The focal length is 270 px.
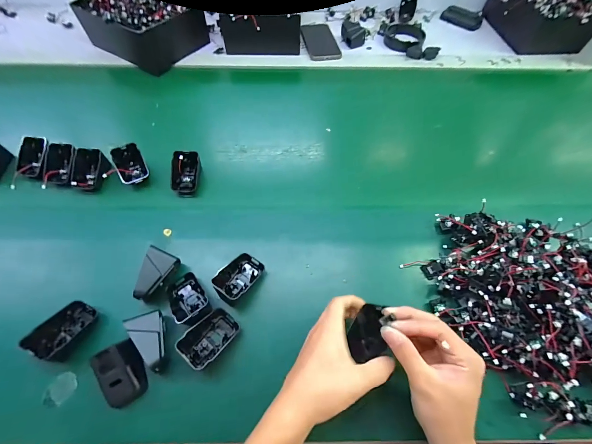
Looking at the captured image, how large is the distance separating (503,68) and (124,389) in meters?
0.98

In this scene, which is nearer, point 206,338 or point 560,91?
point 206,338

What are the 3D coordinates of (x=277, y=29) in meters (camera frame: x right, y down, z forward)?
(-0.044, -0.449, 0.626)

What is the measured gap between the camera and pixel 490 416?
0.31 metres

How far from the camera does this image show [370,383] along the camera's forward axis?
9.95 inches

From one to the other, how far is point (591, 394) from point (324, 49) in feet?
2.50

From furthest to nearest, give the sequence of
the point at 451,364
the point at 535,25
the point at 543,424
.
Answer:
the point at 535,25, the point at 543,424, the point at 451,364

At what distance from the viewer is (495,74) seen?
2.259 ft

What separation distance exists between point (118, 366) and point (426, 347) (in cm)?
34.4

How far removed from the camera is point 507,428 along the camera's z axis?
305 mm

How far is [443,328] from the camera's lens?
0.27 meters

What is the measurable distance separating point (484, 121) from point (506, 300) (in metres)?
0.65

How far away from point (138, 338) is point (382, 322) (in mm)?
272

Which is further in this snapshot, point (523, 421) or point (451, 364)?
point (523, 421)

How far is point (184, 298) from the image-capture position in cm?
36.8

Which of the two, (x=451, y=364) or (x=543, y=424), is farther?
(x=543, y=424)

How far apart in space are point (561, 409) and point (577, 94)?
81.0 cm

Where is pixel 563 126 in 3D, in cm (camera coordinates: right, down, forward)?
(72.9, -26.0, 73.2)

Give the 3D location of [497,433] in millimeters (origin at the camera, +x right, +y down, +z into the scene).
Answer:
(229, 240, 304)

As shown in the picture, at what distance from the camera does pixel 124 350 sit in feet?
1.03

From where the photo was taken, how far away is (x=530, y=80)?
689mm

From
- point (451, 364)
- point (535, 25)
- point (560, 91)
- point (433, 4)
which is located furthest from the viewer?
point (433, 4)

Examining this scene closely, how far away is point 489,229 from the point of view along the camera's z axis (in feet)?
1.27
